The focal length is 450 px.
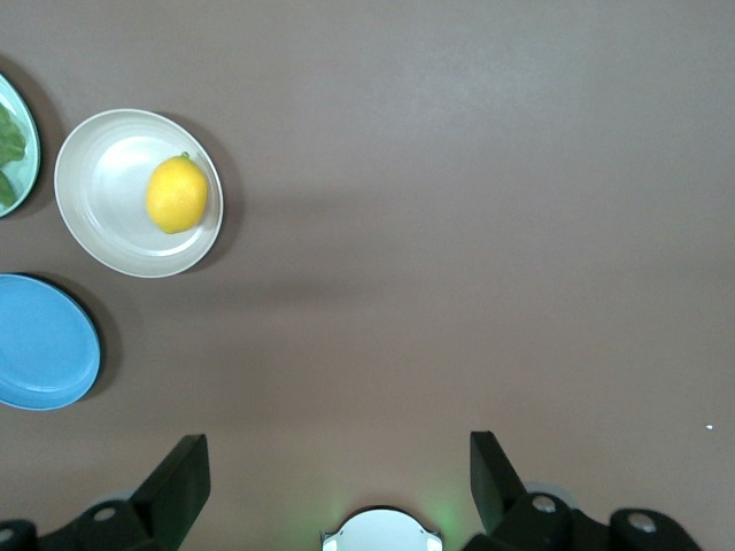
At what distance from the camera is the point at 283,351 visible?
0.606 metres

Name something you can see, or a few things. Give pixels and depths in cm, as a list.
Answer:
- lemon (176, 193): 48.1 cm

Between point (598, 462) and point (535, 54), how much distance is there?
567 millimetres

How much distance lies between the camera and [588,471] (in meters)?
0.656

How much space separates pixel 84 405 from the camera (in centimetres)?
63.8

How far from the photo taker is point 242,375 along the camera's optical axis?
619mm

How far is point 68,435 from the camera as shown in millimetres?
653

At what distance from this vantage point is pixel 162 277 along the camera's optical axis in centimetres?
55.3

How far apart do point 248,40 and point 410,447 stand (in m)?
0.570

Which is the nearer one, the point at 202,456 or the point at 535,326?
the point at 202,456

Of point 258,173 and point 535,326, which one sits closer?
point 258,173

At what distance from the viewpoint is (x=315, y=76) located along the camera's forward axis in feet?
1.653

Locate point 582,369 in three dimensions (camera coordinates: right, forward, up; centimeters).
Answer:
(29.2, 60.7, -12.6)

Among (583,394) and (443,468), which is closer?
(583,394)

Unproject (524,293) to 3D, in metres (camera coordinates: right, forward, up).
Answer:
(0.200, 0.576, -0.021)

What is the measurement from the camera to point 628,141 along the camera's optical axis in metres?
0.518

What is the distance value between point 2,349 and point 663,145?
88.7 cm

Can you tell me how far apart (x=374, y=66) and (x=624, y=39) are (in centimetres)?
27.7
